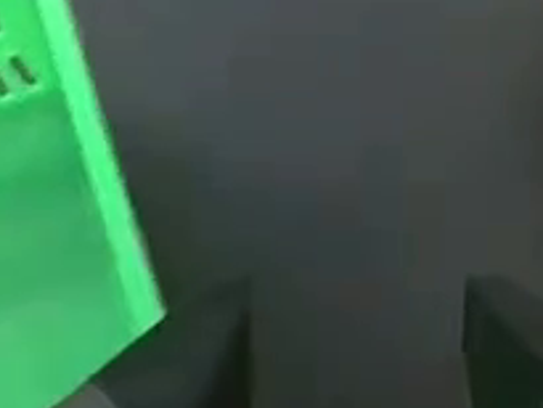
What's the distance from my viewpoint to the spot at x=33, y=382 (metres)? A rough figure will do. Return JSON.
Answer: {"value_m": 0.23}
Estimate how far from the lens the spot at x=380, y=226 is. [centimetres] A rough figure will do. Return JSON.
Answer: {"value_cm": 24}
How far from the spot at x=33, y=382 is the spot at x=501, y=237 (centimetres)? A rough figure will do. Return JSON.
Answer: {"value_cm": 13}
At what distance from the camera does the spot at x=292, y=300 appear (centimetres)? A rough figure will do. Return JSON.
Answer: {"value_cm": 24}
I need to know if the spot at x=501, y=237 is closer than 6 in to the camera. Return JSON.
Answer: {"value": false}
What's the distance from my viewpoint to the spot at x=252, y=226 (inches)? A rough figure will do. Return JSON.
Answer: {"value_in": 10}
